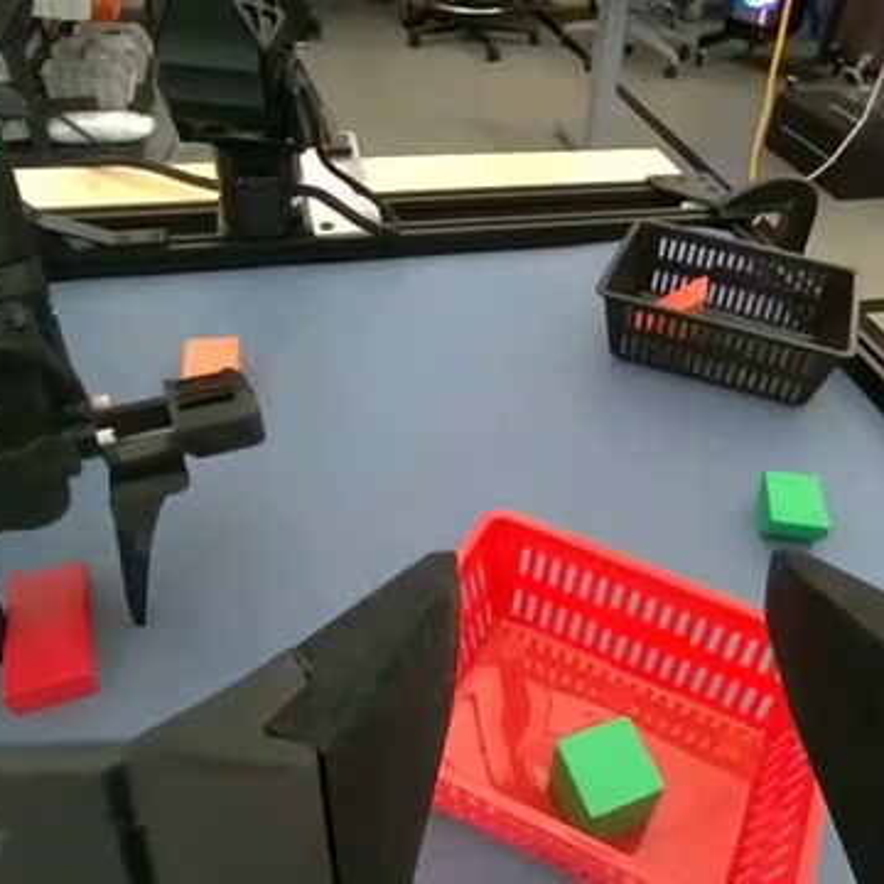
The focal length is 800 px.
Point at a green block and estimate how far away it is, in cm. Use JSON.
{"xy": [607, 782], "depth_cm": 27.2}
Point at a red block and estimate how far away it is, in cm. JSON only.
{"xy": [50, 642], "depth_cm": 31.2}
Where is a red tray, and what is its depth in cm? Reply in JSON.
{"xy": [600, 639], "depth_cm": 33.7}
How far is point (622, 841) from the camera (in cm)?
28.4
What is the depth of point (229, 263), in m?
0.552
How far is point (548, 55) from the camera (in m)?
3.632
